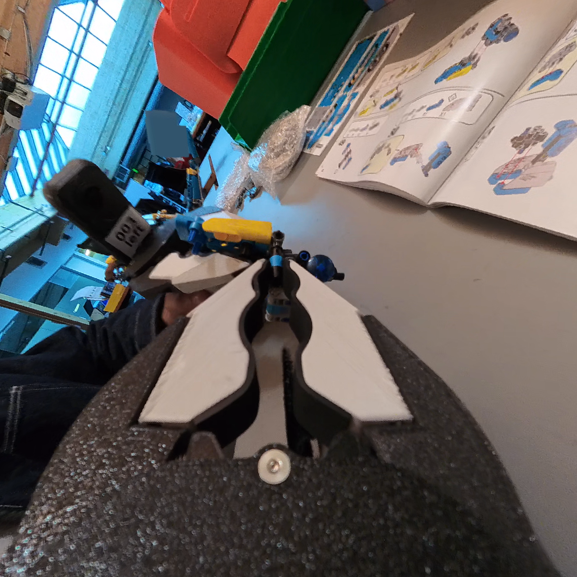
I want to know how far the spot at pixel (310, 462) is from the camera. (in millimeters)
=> 53 millimeters
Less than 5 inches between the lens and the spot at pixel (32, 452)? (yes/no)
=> No
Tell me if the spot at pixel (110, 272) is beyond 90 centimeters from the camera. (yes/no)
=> Yes
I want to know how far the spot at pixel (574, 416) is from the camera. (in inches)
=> 3.8 inches
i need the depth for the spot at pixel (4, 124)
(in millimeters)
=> 3734 millimeters
